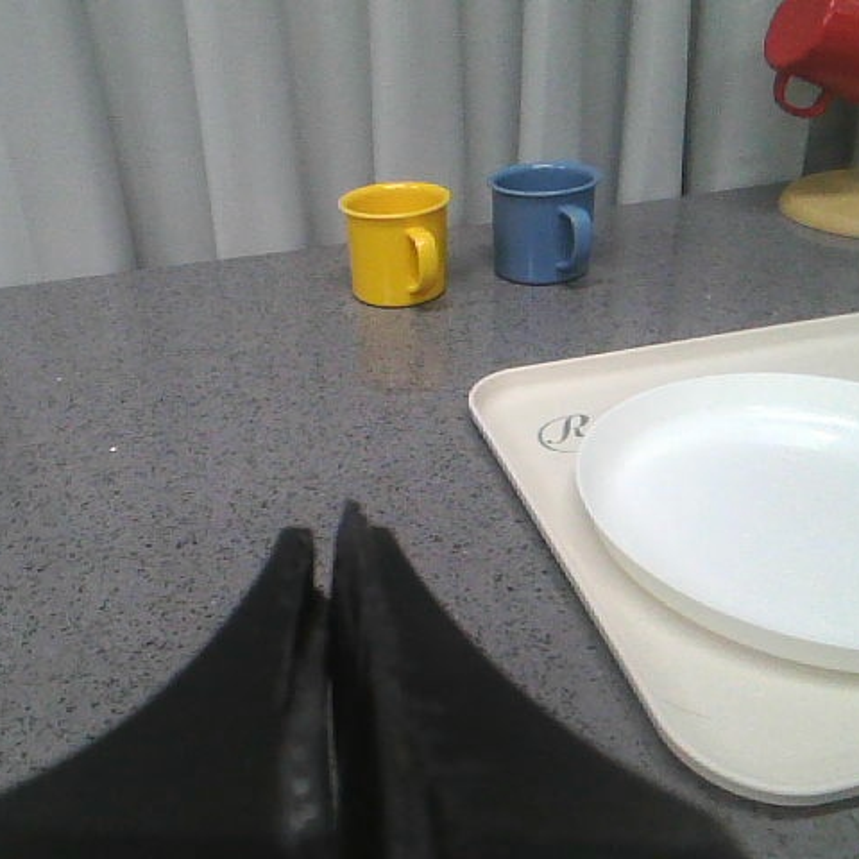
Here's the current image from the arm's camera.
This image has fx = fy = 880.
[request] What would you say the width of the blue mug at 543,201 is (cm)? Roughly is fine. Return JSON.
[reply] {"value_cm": 7}
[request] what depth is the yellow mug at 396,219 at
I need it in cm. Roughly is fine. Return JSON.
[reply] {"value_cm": 57}
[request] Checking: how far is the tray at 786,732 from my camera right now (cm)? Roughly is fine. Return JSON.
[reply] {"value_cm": 28}
